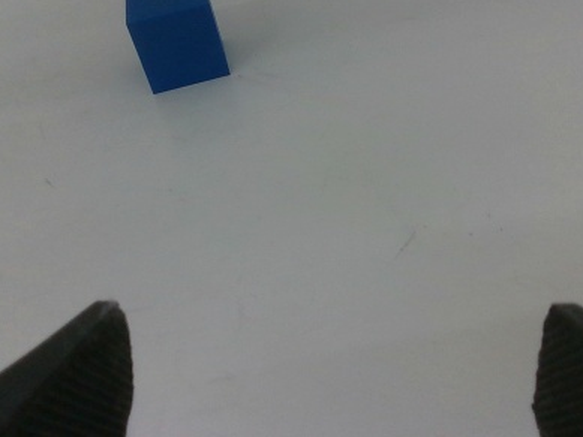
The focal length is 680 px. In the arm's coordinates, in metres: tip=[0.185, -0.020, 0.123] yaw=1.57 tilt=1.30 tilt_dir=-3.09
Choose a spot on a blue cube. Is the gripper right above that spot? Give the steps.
Blue cube: at (171, 23)
Spot straight below the gripper: below the picture
Error right in the picture ≈ -0.094 m
Error up in the picture ≈ 0.304 m
Picture right, in the arm's axes = (cos(yaw), sin(yaw)) = (cos(1.57), sin(1.57)) = (0.001, 1.000)
Picture up, in the arm's axes = (-sin(yaw), cos(yaw)) = (-1.000, 0.001)
Move = error right · picture right + error up · picture up = -0.094 · (0.001, 1.000) + 0.304 · (-1.000, 0.001) = (-0.304, -0.094) m
Goal = tip + move = (0.185, -0.020) + (-0.304, -0.094) = (-0.119, -0.114) m
Distance to move = √((-0.304)² + (-0.094)²) = 0.318 m
Lined up (within 0.02 m)? 0.318 ≥ 0.02, so no
